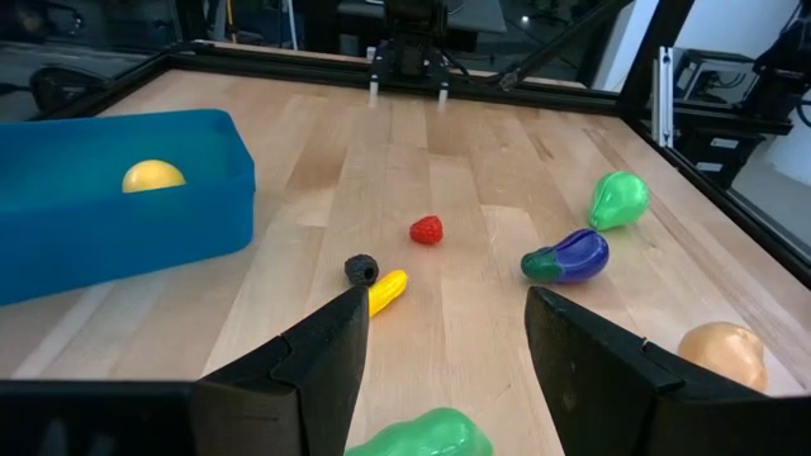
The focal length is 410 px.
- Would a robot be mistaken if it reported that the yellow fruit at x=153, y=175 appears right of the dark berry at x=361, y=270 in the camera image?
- yes
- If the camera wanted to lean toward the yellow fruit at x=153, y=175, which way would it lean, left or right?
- left
